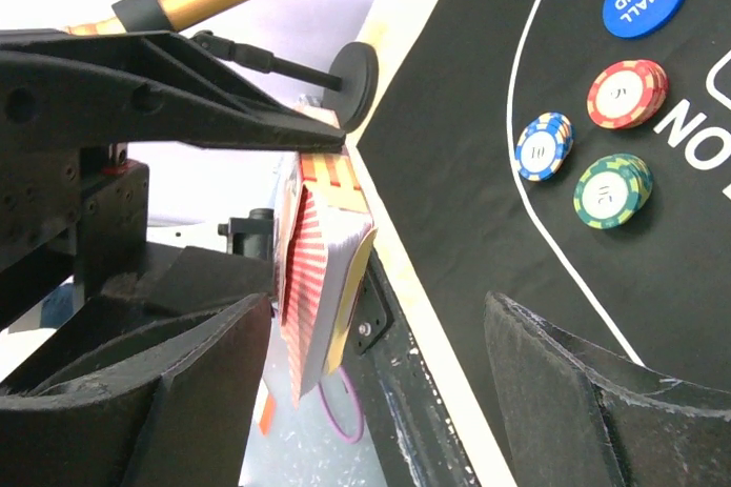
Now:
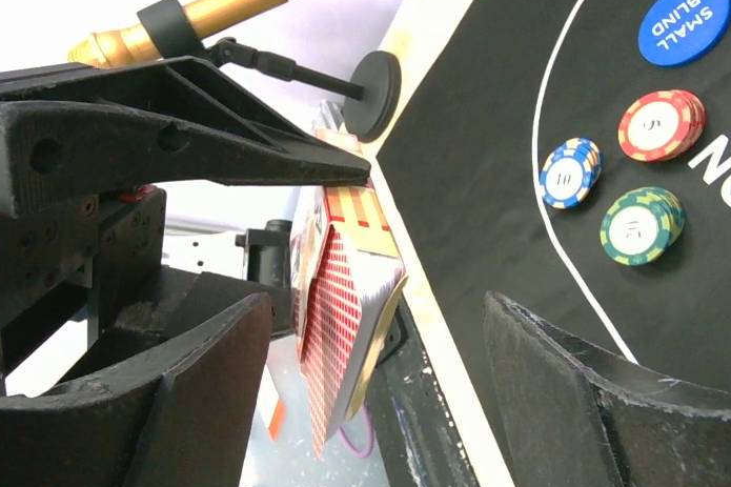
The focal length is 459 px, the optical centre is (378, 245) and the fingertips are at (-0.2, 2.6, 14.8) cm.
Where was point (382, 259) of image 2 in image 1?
[352, 214]
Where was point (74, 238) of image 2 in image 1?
[56, 201]
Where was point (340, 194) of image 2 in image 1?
[314, 159]
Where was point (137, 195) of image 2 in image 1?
[119, 168]
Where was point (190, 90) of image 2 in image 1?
[165, 60]
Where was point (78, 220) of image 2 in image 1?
[59, 183]
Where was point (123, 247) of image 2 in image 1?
[107, 217]
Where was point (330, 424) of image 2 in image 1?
[306, 373]
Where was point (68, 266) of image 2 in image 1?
[52, 228]
